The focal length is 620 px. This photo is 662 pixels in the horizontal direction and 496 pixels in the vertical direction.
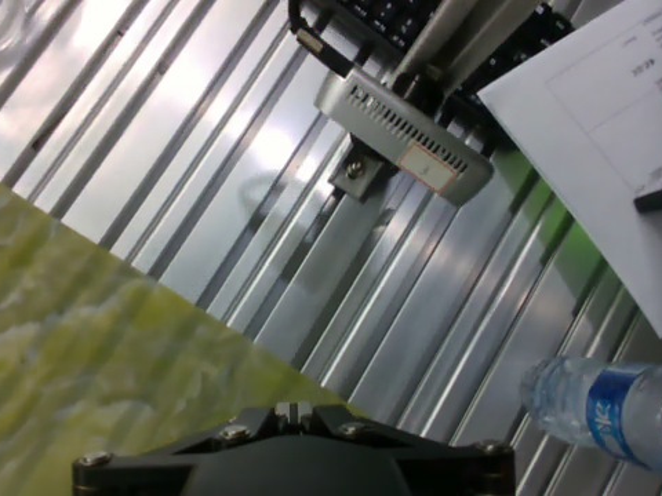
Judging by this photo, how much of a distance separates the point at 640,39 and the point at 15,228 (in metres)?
0.464

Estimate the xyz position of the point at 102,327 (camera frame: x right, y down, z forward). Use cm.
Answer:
(-15.8, 5.5, 42.6)

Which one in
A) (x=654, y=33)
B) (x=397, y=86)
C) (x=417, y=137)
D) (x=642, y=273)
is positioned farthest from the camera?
(x=654, y=33)

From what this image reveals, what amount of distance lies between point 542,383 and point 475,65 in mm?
241

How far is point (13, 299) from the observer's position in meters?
0.420

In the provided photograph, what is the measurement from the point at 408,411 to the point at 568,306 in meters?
0.146

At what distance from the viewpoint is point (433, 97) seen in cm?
31.7

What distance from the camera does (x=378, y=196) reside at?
467mm

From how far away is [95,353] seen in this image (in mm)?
424

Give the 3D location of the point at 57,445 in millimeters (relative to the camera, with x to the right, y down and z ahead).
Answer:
(-183, 133, 414)

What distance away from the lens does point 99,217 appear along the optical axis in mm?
435

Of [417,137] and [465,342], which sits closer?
[417,137]

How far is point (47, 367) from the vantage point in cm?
41.8

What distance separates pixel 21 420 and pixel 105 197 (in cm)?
16.1

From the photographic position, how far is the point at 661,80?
457mm

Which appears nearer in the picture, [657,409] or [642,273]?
[657,409]

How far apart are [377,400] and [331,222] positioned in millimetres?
133

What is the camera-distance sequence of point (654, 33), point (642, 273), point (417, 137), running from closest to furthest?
1. point (417, 137)
2. point (642, 273)
3. point (654, 33)

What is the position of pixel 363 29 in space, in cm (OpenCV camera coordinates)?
(2.4, -16.2, 46.4)

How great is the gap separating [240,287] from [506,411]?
0.214 meters

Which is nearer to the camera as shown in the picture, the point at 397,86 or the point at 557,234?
the point at 397,86

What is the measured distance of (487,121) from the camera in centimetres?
46.9

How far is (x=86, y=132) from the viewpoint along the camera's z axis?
0.440m
